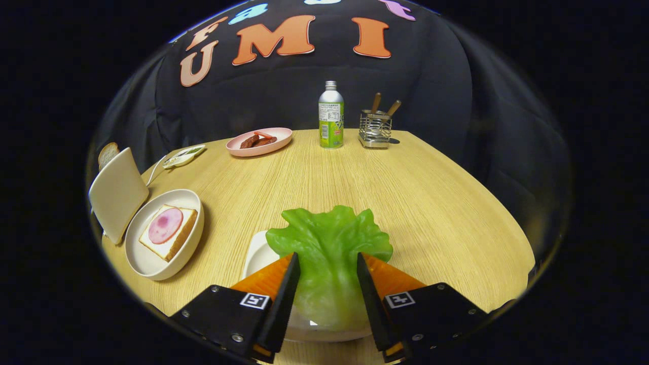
Point (x=297, y=277) vs point (x=267, y=126): is the first one nearer the camera?
Answer:
Yes.
What's the camera depth reading for point (x=423, y=210)? Round it.
Answer:
0.22 m.
What's the depth to point (x=211, y=209)? Round it.
Answer:
0.23 m.
Less than 0.9 m between the lens and point (x=374, y=148)?
Answer:
Yes.
